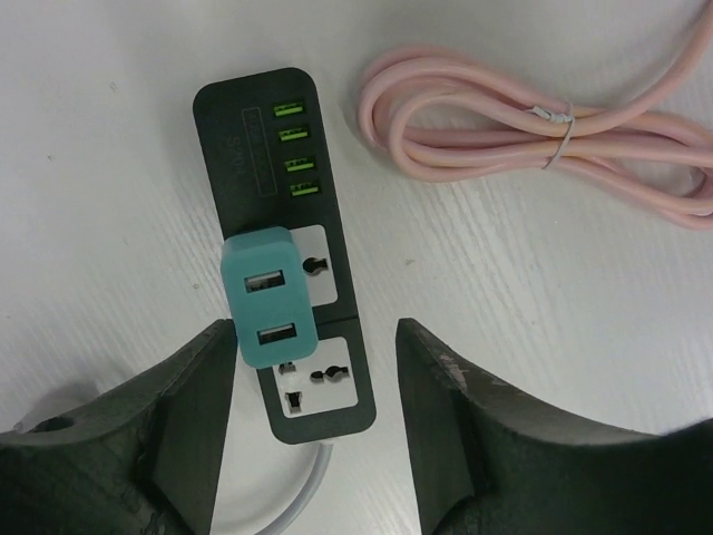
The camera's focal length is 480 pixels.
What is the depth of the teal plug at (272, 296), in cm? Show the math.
Real size: about 2.5 cm
Endpoints: (229, 306), (306, 289)
Size in pixels = sqrt((306 - 229)^2 + (306 - 289)^2) = 79 px
Distance from the camera = focal length * real size / size in pixels = 480 * 2.5 / 79 = 15.2 cm
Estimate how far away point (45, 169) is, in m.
0.216
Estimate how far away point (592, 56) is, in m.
0.209
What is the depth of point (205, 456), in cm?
11.1
